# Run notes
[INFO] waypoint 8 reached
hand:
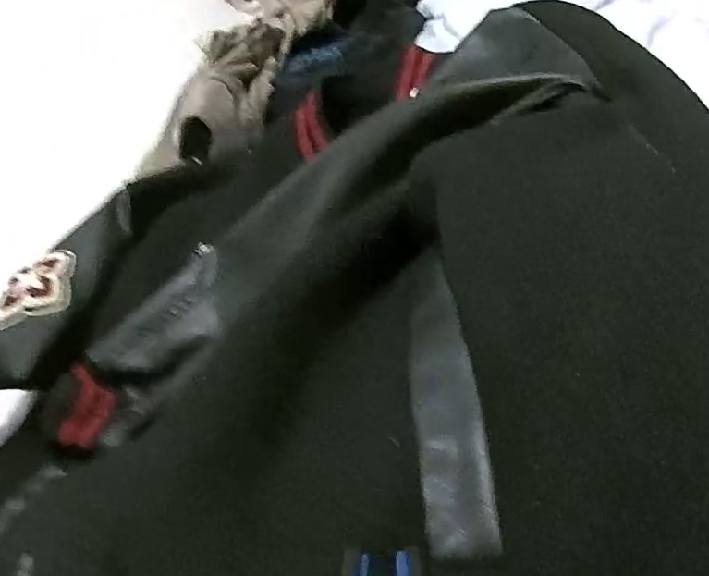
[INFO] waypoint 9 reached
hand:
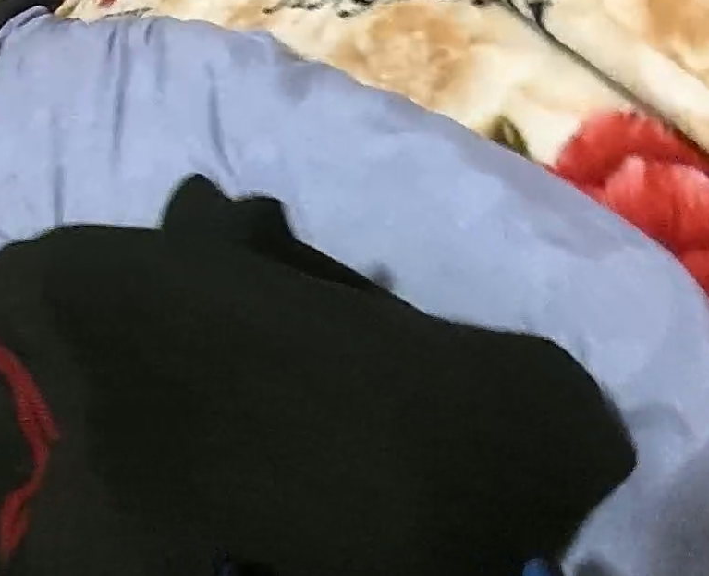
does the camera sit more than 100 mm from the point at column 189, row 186 Yes.
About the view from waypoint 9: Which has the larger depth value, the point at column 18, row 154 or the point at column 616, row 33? The point at column 18, row 154.
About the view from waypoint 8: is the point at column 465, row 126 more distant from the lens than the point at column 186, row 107 No.
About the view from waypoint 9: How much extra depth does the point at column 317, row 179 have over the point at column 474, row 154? Approximately 40 mm.
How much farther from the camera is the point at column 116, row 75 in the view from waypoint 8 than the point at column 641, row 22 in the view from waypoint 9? 1044 mm.
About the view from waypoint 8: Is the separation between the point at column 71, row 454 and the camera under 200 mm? No.
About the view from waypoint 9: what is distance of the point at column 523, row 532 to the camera Approximately 125 mm.
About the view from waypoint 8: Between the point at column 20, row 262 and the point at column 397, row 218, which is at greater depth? The point at column 20, row 262.
